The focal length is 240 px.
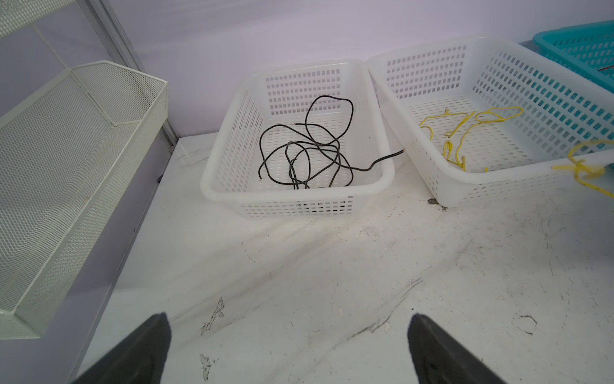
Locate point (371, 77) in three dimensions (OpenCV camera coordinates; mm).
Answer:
(121, -205, 476)

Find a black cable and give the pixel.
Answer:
(304, 149)

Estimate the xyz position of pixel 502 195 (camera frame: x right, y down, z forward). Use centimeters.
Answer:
(28.5, 0.5, 37.9)

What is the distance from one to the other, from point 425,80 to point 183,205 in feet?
1.85

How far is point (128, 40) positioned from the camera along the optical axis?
473 mm

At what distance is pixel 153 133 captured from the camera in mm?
351

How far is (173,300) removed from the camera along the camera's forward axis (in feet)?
1.12

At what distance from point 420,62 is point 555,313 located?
0.45 meters

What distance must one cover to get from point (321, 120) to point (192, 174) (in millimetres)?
306

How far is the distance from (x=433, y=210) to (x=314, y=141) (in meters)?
0.25

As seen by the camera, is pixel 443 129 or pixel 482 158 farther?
pixel 443 129

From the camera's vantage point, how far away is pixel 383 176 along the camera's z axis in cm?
30.7

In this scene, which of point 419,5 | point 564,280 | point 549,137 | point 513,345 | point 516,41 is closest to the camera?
point 513,345

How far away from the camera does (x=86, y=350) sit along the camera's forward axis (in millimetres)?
315

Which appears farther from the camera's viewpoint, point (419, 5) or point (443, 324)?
point (419, 5)

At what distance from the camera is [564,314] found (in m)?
0.29

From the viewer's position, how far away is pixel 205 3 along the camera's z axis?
44.6 centimetres

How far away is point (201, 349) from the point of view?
300 millimetres
